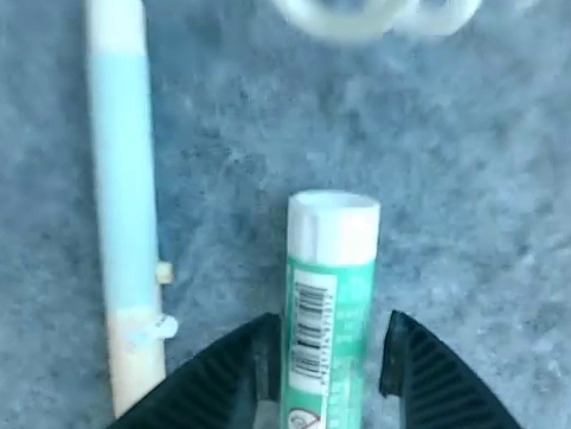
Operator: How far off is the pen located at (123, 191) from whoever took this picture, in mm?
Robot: That's 117 mm.
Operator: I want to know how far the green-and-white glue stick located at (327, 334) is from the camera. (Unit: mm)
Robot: The camera is 109 mm from the green-and-white glue stick located at (327, 334).
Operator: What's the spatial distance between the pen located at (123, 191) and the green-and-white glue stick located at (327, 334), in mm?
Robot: I'd say 53 mm.
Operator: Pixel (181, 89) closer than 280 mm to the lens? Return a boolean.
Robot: True
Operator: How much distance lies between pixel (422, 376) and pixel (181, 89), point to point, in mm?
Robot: That's roughly 79 mm.
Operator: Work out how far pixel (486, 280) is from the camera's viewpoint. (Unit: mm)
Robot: That's 126 mm.
